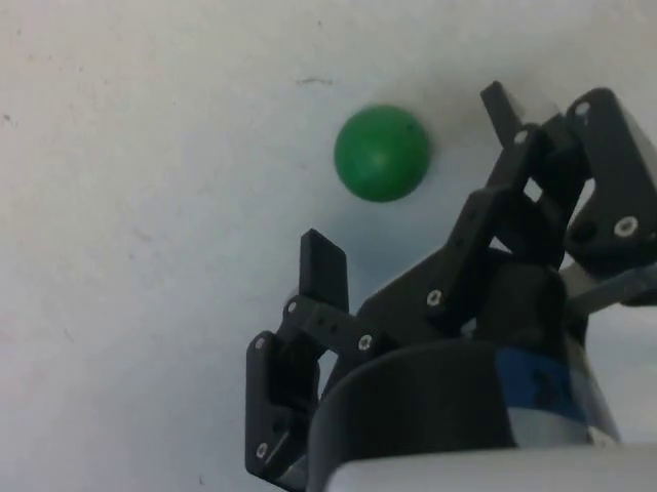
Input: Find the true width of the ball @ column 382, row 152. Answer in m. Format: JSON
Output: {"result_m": 0.042}
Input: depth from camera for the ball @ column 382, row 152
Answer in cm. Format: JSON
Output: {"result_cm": 26.6}
